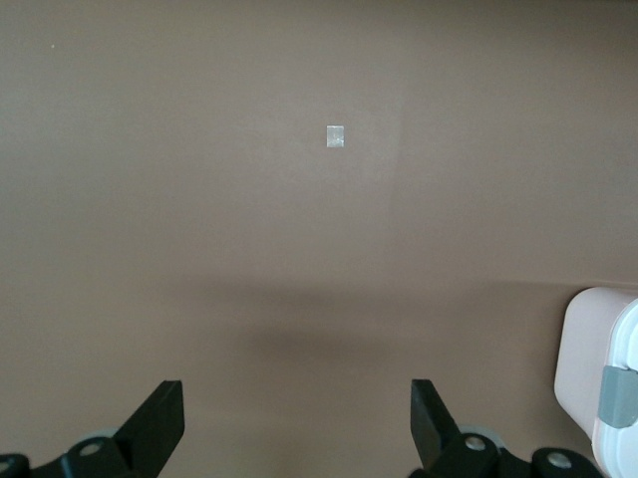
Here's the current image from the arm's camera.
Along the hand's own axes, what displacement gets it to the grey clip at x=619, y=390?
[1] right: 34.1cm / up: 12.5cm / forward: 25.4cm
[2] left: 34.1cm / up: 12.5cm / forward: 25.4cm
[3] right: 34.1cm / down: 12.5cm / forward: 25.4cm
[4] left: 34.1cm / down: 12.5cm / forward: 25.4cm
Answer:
[3]
